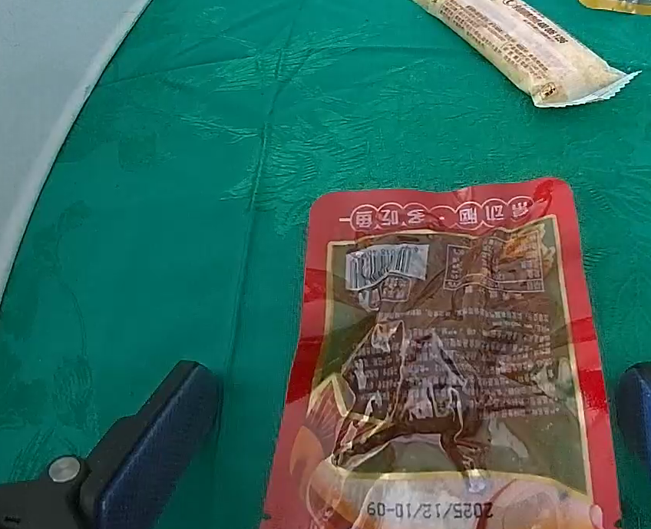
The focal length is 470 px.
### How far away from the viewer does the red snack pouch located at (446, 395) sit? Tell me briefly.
Roughly 9.6 centimetres from the viewpoint.

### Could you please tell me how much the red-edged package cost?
Can't tell from the photo

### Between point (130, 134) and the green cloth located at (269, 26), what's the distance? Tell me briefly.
Estimated: 8.2 centimetres.

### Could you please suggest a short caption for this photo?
Packaged food on green cloth

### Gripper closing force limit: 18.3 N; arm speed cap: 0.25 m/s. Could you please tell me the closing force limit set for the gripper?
The gripper's closing force limit is 18.3 N.

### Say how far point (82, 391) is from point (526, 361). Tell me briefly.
Looks like 11.9 centimetres.

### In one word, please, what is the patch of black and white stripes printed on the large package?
Barcode

